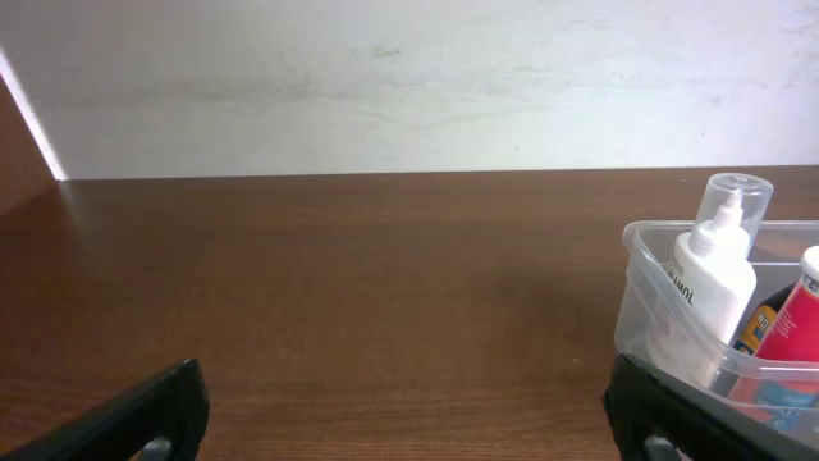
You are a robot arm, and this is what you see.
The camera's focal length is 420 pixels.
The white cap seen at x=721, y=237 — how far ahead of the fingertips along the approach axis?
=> About 14.7 centimeters.
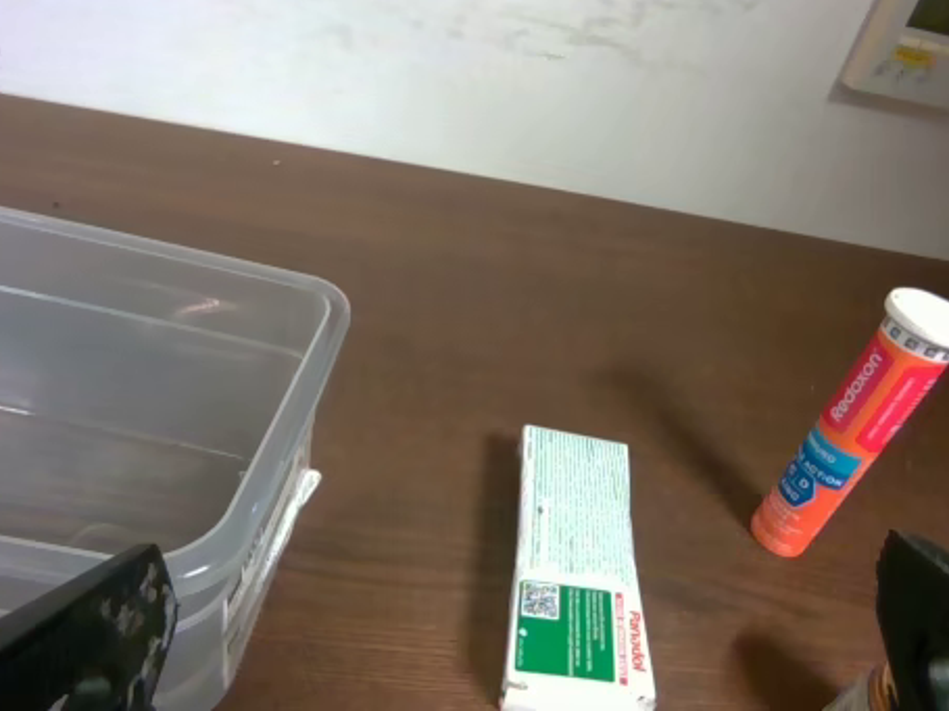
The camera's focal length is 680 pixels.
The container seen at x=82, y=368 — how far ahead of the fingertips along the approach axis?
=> About 17.0 centimeters.
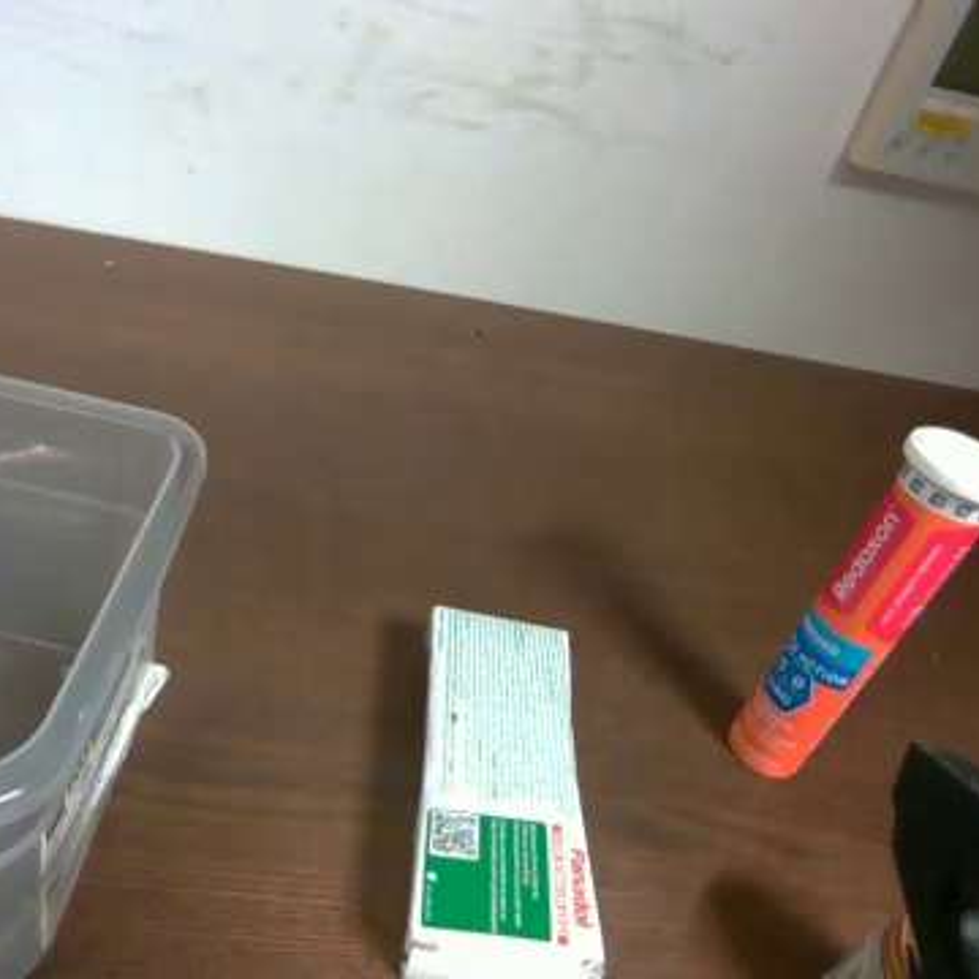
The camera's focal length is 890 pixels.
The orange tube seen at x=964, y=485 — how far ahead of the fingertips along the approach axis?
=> About 15.0 centimeters.
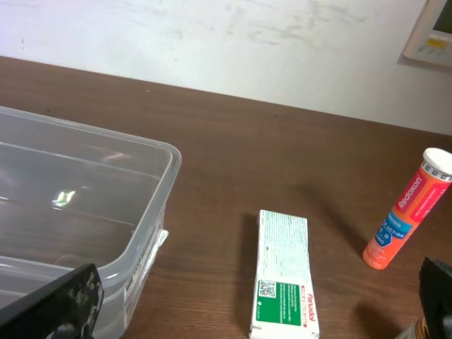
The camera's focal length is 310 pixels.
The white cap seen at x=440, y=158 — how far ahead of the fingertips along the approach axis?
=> About 16.2 centimeters.
